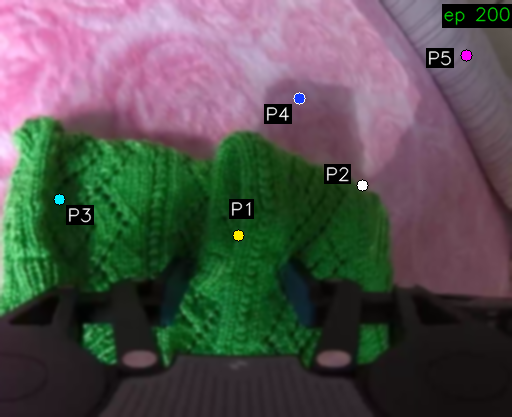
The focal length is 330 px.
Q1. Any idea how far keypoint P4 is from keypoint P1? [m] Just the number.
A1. 0.178

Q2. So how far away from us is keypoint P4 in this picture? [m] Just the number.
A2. 0.275

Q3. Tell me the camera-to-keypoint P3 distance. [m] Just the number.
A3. 0.119

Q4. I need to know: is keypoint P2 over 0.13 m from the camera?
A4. yes

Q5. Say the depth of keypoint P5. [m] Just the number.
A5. 0.467

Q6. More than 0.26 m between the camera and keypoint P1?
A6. no

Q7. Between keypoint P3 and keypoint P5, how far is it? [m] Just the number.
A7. 0.644

